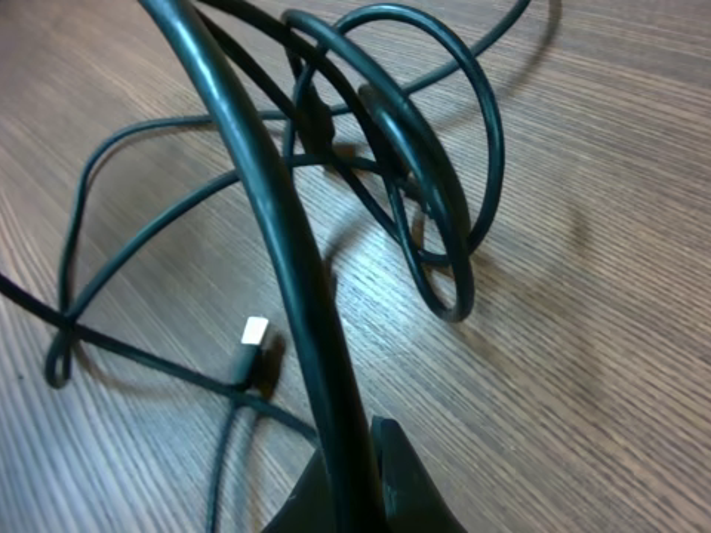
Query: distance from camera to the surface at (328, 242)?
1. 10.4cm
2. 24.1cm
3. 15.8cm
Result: 2
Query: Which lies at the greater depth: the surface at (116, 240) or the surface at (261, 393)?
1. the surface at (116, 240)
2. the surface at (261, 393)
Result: 1
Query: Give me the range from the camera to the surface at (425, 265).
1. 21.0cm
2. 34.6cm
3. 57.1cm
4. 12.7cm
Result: 1
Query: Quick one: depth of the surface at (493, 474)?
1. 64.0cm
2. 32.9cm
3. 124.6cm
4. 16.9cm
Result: 4
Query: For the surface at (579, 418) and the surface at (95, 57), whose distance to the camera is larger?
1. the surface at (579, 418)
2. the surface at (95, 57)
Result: 2
